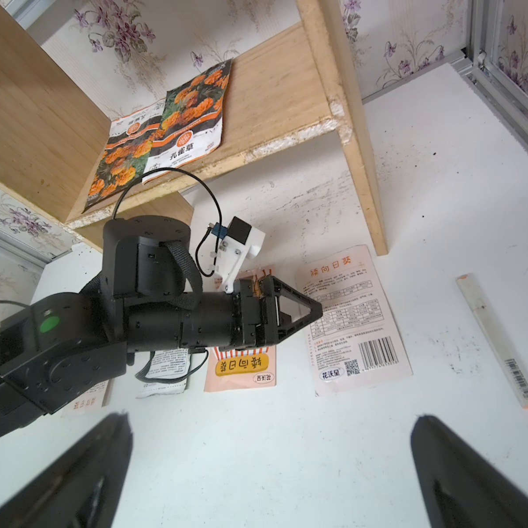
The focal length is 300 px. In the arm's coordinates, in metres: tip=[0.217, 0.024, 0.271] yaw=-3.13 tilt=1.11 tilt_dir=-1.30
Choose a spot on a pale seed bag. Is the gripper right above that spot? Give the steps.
Pale seed bag: at (356, 320)
Going straight down, the gripper lands at: (386, 460)
Error right in the picture ≈ -0.007 m
Error up in the picture ≈ 0.140 m
Picture right, in the arm's axes = (cos(yaw), sin(yaw)) = (cos(-3.13), sin(-3.13)) = (-1.000, -0.012)
Picture up, in the arm's axes = (-sin(yaw), cos(yaw)) = (0.012, -1.000)
Move = error right * picture right + error up * picture up = -0.007 * (-1.000, -0.012) + 0.140 * (0.012, -1.000) = (0.009, -0.140) m
Target = tip + move = (0.217, 0.024) + (0.009, -0.140) = (0.226, -0.116) m
Length of the move = sqrt(0.009^2 + (-0.140)^2) = 0.140 m
Lined up (within 0.02 m)? 0.140 >= 0.02, so no
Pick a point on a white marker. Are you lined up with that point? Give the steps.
White marker: at (497, 341)
Going straight down, the gripper lands at: (386, 460)
Error right in the picture ≈ 0.126 m
Error up in the picture ≈ 0.095 m
Picture right, in the arm's axes = (cos(yaw), sin(yaw)) = (cos(-3.13), sin(-3.13)) = (-1.000, -0.012)
Picture up, in the arm's axes = (-sin(yaw), cos(yaw)) = (0.012, -1.000)
Move = error right * picture right + error up * picture up = 0.126 * (-1.000, -0.012) + 0.095 * (0.012, -1.000) = (-0.125, -0.097) m
Target = tip + move = (0.217, 0.024) + (-0.125, -0.097) = (0.092, -0.073) m
Length of the move = sqrt((-0.125)^2 + (-0.097)^2) = 0.158 m
Lined up (within 0.02 m)? 0.158 >= 0.02, so no
